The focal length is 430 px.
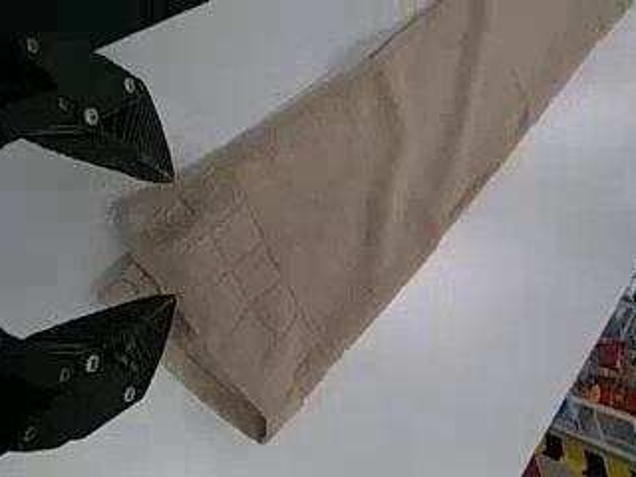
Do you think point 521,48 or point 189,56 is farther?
point 521,48

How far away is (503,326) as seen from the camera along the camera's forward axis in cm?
48.4

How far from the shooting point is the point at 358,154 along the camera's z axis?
0.326 metres

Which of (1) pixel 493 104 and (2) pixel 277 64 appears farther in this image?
(1) pixel 493 104

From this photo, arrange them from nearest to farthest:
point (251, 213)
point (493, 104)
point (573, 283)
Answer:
point (251, 213)
point (493, 104)
point (573, 283)

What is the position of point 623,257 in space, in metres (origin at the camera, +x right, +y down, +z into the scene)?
(0.482, 0.030, 0.667)

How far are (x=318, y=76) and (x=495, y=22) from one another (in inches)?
8.97

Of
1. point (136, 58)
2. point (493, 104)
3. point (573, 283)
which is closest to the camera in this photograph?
point (136, 58)

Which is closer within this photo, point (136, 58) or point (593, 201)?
point (136, 58)

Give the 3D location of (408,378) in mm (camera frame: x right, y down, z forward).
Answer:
(83, 129, 396)

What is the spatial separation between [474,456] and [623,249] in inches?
16.91

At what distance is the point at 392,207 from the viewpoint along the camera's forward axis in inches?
13.69

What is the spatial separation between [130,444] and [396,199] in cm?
25.1

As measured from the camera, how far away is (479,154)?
1.333 ft

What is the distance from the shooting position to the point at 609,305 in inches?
25.43

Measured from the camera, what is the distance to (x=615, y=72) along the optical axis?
23.81 inches

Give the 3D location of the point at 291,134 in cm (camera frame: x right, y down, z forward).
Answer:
(-1.8, -7.0, 29.1)

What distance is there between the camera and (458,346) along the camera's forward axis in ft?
1.433

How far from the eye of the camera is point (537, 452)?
2.156m

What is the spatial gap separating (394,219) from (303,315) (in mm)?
108

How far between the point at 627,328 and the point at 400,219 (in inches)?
81.26

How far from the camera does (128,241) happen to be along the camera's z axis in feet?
0.799

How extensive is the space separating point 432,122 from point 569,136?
284mm
